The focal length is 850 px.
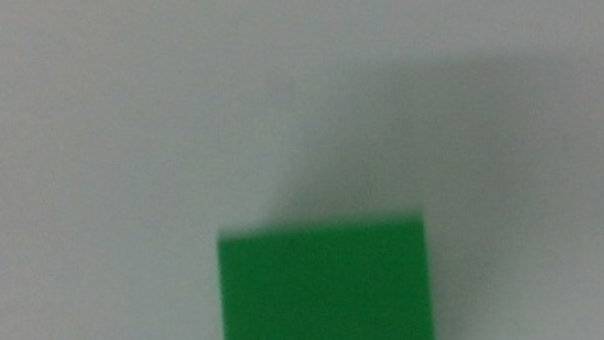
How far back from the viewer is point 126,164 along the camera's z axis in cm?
24.3

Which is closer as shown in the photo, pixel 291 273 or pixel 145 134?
pixel 291 273

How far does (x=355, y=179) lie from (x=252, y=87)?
1.55 inches

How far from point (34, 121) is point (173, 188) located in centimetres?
4.4

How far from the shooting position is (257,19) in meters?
0.25

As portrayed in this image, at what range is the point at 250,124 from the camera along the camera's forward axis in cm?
24.2

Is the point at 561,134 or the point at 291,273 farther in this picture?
the point at 561,134

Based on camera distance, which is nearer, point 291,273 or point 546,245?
point 291,273

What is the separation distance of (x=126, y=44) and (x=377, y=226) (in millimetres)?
99

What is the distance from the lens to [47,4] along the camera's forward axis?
0.824 ft

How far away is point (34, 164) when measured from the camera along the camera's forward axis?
24.4cm

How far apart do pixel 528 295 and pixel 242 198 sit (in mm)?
84

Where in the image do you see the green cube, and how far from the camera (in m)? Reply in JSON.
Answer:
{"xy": [329, 335], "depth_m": 0.187}

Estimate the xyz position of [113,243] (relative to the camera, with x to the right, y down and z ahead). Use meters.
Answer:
(-0.052, 0.021, 0.239)

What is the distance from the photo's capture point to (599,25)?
242mm

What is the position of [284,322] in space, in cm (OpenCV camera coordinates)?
(-0.4, 3.4, 18.9)

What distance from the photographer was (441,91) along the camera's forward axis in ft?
0.79

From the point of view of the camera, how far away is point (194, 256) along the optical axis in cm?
23.7
